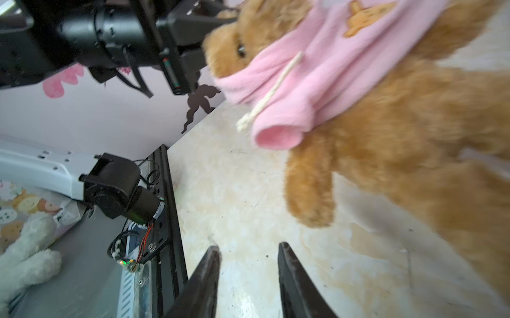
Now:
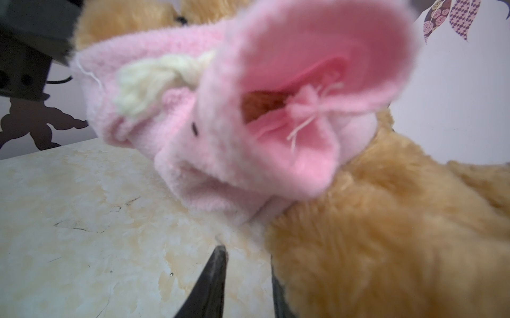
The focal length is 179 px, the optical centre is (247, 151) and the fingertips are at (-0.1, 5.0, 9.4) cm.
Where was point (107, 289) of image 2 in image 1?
[265, 181]
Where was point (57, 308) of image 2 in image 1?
[246, 188]
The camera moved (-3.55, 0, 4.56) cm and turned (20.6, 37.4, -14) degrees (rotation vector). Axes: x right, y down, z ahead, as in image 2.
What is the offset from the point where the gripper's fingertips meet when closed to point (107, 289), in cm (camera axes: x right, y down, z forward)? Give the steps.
In image 1: (265, 181)
Lens distortion: small, but non-square pixels can throw off triangulation
Depth by eye ≈ 18.3 cm
Right of the camera ≈ -14.3 cm
Down from the camera ≈ 13.4 cm
Offset = (right, down, depth) - fingertips = (-14.3, 13.4, 18.3) - (-0.1, 5.0, 9.4) = (-14.2, 8.4, 8.9) cm
Between the fingers? no
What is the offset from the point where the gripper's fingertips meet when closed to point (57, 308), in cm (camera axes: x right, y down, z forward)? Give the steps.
In image 1: (246, 188)
Lens distortion: small, but non-square pixels can throw off triangulation
Depth by eye ≈ 16.8 cm
Right of the camera ≈ -17.8 cm
Down from the camera ≈ 13.9 cm
Offset = (right, down, depth) - fingertips = (-17.8, 13.9, 16.8) - (-0.1, 5.0, 9.4) = (-17.7, 8.9, 7.4) cm
Between the fingers? no
